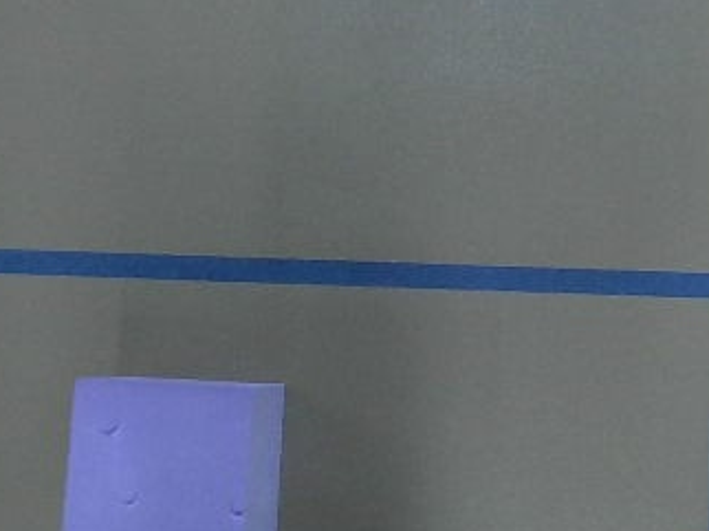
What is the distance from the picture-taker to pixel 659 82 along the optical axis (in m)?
0.405

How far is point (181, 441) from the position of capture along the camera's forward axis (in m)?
0.353

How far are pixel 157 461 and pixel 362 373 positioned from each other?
0.300 feet

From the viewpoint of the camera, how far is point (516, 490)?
1.296 ft

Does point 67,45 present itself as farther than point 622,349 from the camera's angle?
Yes

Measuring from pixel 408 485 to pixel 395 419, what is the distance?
27 millimetres

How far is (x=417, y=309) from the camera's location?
1.337 feet

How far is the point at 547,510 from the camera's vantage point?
393mm

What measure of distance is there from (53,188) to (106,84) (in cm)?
4.8

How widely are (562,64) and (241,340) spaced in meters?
0.172

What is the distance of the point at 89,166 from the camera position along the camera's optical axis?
0.430 meters

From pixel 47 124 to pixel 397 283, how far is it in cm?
15.8

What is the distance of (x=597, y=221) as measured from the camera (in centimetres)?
40.2

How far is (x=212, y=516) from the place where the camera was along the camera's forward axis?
13.72 inches

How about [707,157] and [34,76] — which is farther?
[34,76]

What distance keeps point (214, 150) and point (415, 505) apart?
16.5 cm

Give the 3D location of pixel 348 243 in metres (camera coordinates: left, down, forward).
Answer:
(0.002, -0.009, 0.414)

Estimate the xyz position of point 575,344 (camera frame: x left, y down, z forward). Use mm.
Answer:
(-88, 32, 398)

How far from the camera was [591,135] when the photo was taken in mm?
406

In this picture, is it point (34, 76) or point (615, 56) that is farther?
point (34, 76)

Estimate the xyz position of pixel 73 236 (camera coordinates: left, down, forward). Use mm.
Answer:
(113, -11, 428)
